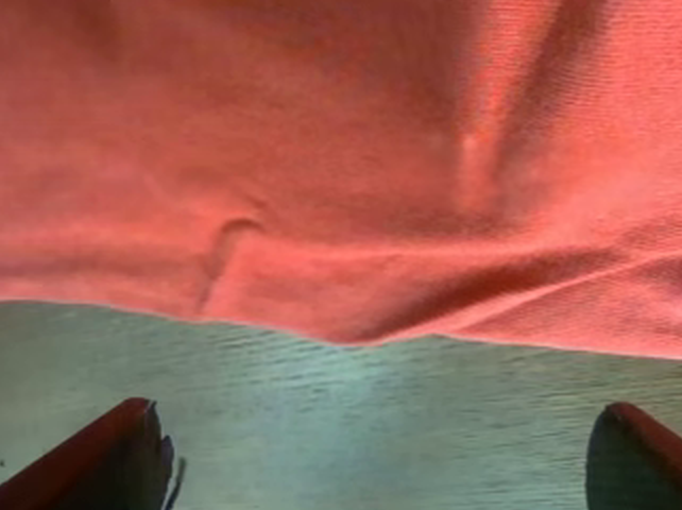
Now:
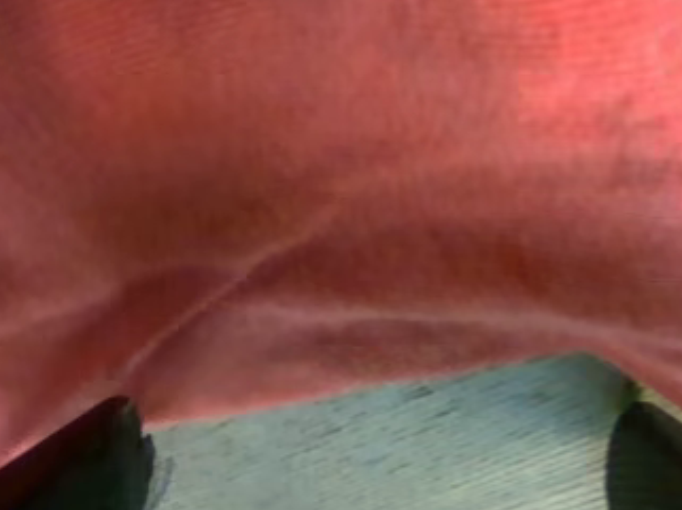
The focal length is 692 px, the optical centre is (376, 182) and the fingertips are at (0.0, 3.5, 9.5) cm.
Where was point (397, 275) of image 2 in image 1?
out of view
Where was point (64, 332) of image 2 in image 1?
[485, 265]
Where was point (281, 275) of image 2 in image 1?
[667, 270]
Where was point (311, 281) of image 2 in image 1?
out of view
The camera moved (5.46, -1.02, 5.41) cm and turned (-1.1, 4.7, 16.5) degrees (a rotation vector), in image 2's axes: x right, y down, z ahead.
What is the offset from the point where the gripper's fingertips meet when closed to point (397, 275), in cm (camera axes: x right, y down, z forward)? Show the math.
Match in image 1: out of view, so can't triangulate
Depth: about 7.2 cm
Right of the camera = (x - centre x) * depth / focal length = (397 - 376) * 7.2 / 692 = 0.2 cm
Down from the camera = (y - centre y) * depth / focal length = (275 - 182) * 7.2 / 692 = 1.0 cm
Offset = (right, down, depth) - fingertips = (0.2, 1.0, 7.2) - (0.0, 3.5, 9.5) = (0.2, -2.5, -2.3) cm
Would closing now pinch that exact spot? no
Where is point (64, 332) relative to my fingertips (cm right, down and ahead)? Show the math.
Match in image 1: (485, 265)
Lens distortion: small
Without the rotation = (485, 265) rotated by (1.1, -4.7, -16.5) degrees = (445, 225)
Disparity in x = 445 - 64 = 381 px
Pixels from centre = 445 - 376 = 69 px
Depth = (focal length * move right - pixels from centre * move ahead) / disparity = (692 * 5.46 - 69 * 5.41) / 381 = (3778.32 - 373.29) / 381 = 3405.03 / 381 = 8.9 cm
Right of the camera = (x - centre x) * depth / focal length = (64 - 376) * 8.9 / 692 = -4.0 cm
Down from the camera = (y - centre y) * depth / focal length = (332 - 182) * 8.9 / 692 = 1.9 cm
Offset = (right, down, depth) - fingertips = (-4.0, 1.9, 8.9) - (0.0, 3.5, 9.5) = (-4.0, -1.6, -0.6) cm
Would closing now pinch that exact spot? maybe
